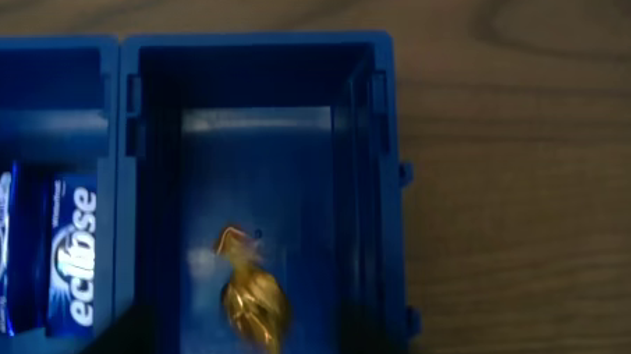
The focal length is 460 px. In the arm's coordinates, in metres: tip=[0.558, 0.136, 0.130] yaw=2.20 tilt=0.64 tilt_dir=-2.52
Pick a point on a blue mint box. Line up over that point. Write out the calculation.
Blue mint box: pixel (74, 187)
Going straight down, the gripper lands at: (250, 258)
Offset right in the image ≈ -0.082 m
Offset up in the image ≈ 0.031 m
Image right, in the arm's axes = (cos(yaw), sin(yaw)) = (cos(2.20), sin(2.20)) = (-0.589, 0.808)
Image up, in the arm's axes = (-sin(yaw), cos(yaw)) = (-0.808, -0.589)
Move = offset right × image right + offset up × image up = -0.082 × (-0.589, 0.808) + 0.031 × (-0.808, -0.589) = (0.023, -0.085) m
Goal = tip + move = (0.558, 0.136) + (0.023, -0.085) = (0.581, 0.051) m
Distance to move = √(0.023² + (-0.085)²) = 0.088 m
Lined up before the move (within 0.02 m)? 0.088 ≥ 0.02, so no
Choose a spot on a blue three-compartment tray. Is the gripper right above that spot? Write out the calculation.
Blue three-compartment tray: pixel (229, 127)
Going straight down, the gripper lands at: (250, 258)
Offset right in the image ≈ -0.013 m
Offset up in the image ≈ 0.067 m
Image right, in the arm's axes = (cos(yaw), sin(yaw)) = (cos(2.20), sin(2.20)) = (-0.589, 0.808)
Image up, in the arm's axes = (-sin(yaw), cos(yaw)) = (-0.808, -0.589)
Move = offset right × image right + offset up × image up = -0.013 × (-0.589, 0.808) + 0.067 × (-0.808, -0.589) = (-0.046, -0.050) m
Goal = tip + move = (0.558, 0.136) + (-0.046, -0.050) = (0.512, 0.086) m
Distance to move = √((-0.046)² + (-0.050)²) = 0.068 m
Lined up (within 0.02 m)? 0.068 ≥ 0.02, so no
